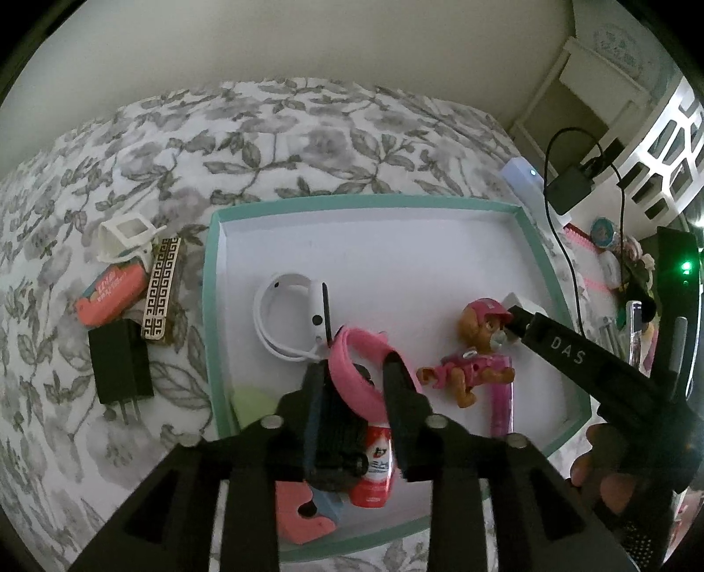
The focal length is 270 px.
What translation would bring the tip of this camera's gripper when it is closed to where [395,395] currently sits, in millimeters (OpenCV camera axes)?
(17, 1, -32)

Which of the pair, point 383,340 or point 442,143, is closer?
point 383,340

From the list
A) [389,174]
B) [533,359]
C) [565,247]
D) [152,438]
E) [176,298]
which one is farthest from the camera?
[565,247]

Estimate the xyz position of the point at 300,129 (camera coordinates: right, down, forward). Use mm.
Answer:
(-57, -194, 253)

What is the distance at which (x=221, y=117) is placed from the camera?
0.25 meters

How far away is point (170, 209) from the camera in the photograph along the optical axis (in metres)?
0.19

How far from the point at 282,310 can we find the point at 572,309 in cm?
31.5

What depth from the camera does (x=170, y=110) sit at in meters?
0.24

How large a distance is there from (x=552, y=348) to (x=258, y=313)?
16.6cm

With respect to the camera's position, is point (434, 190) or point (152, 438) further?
point (434, 190)

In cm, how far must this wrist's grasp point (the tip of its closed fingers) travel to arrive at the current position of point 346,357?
1.0

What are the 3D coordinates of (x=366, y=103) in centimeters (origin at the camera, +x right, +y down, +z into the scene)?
(2.2, -27.5, 30.0)

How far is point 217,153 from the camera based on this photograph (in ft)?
0.72

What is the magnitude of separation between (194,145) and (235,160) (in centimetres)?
6.8

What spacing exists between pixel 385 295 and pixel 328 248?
55 millimetres

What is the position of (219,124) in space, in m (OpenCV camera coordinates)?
(-0.155, -0.211, 0.241)

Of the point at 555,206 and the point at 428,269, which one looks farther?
the point at 555,206

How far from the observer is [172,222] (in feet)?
0.62

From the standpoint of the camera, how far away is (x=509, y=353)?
19.9cm

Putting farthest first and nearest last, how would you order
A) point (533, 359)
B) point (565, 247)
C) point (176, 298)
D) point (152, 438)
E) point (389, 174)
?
1. point (565, 247)
2. point (389, 174)
3. point (533, 359)
4. point (176, 298)
5. point (152, 438)

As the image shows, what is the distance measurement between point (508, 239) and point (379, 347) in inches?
7.74

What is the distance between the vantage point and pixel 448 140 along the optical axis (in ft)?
0.99

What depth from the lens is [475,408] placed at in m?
0.18

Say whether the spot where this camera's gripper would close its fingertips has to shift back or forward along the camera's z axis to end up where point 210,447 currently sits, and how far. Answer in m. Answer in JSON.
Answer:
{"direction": "back", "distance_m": 0.062}

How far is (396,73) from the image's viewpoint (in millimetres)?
344

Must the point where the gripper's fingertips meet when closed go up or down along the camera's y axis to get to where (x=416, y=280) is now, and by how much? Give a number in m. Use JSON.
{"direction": "up", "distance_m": 0.052}

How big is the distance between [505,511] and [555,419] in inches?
8.50
